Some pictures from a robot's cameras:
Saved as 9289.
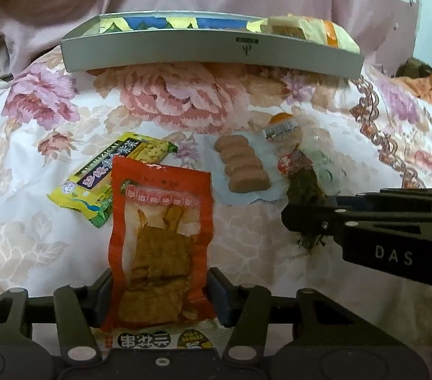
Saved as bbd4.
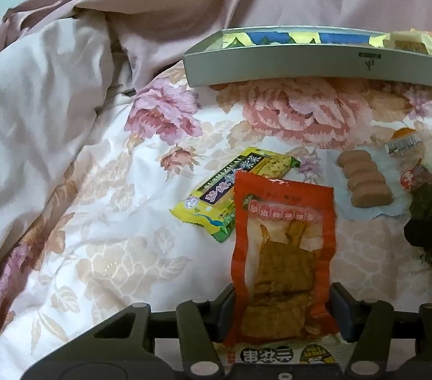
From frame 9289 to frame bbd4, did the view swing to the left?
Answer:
yes
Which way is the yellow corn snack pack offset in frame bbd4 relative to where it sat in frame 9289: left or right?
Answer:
right
